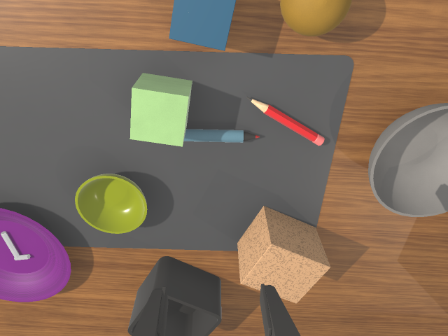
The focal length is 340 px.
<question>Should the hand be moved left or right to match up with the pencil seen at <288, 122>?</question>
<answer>right</answer>
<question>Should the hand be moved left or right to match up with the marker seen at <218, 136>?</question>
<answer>right</answer>
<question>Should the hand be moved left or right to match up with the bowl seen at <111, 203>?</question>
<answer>left</answer>
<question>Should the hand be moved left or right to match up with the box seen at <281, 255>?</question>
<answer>right</answer>
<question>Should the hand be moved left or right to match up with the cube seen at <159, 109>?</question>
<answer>left</answer>
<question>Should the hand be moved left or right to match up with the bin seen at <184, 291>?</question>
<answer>left</answer>
